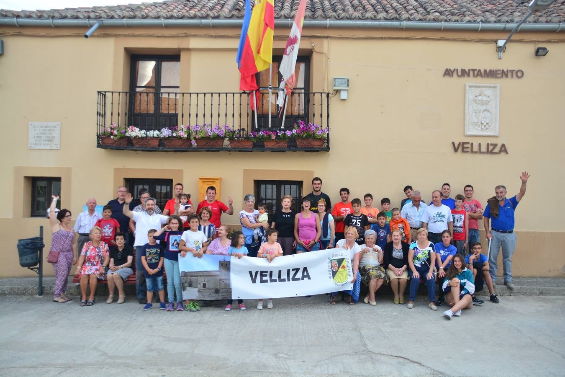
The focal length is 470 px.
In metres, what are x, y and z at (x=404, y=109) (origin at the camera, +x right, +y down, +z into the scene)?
(2.55, -1.64, 9.83)

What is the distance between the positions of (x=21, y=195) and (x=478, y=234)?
947 centimetres

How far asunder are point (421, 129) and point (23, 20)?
28.5 ft

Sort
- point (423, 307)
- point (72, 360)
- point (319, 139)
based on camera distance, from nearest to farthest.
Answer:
point (72, 360), point (423, 307), point (319, 139)

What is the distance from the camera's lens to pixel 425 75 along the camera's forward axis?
9828 mm

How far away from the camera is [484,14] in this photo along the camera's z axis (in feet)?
32.6

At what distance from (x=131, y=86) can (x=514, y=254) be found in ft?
29.5

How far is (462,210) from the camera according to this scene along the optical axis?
8938 mm

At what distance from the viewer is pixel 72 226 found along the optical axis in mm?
10078

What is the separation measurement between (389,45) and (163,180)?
5598 millimetres

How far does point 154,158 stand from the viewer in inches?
395

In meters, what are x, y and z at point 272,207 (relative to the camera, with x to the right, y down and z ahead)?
(-0.21, 0.41, 10.23)

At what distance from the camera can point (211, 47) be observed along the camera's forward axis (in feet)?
32.8

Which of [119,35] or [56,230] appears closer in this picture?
[56,230]

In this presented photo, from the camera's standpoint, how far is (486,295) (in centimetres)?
855

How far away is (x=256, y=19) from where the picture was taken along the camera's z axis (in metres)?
9.23

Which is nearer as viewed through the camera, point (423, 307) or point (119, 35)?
point (423, 307)

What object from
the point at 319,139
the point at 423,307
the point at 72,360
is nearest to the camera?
the point at 72,360

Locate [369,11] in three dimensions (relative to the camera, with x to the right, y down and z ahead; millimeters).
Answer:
(1845, -3748, 9992)

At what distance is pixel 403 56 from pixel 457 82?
4.07ft

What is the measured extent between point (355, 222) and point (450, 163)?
2.64 m

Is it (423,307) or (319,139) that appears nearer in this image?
(423,307)

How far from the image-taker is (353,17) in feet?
32.1
